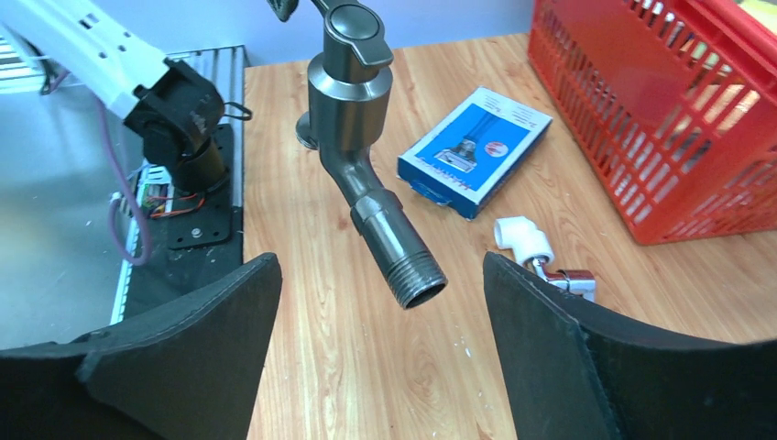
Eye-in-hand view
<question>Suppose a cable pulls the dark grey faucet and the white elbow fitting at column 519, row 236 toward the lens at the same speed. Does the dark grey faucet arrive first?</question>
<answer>yes</answer>
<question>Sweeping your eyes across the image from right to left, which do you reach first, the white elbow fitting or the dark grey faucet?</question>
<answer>the white elbow fitting</answer>
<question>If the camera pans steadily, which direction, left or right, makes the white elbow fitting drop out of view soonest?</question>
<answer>left</answer>
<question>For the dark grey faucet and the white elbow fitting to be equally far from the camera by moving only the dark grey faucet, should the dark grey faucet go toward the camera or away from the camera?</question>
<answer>away from the camera</answer>
